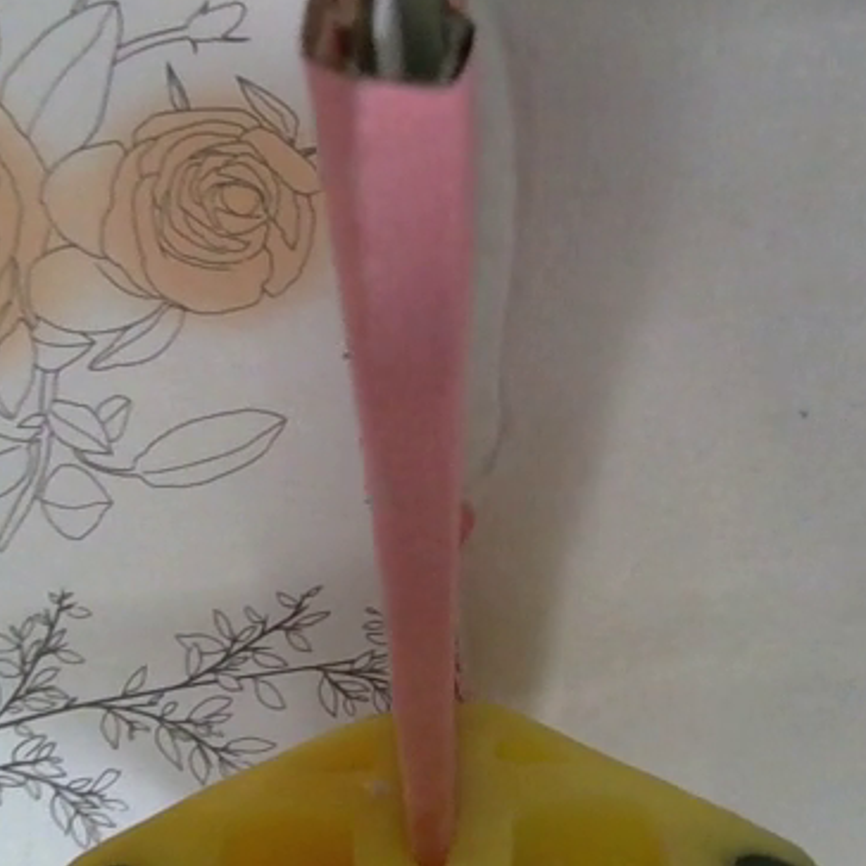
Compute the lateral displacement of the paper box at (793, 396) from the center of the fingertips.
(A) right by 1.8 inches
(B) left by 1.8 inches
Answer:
(A) right by 1.8 inches
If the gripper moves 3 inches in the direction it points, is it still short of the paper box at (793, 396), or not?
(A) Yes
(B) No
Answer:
(B) No
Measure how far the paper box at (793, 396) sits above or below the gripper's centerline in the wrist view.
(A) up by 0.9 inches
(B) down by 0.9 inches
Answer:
(A) up by 0.9 inches
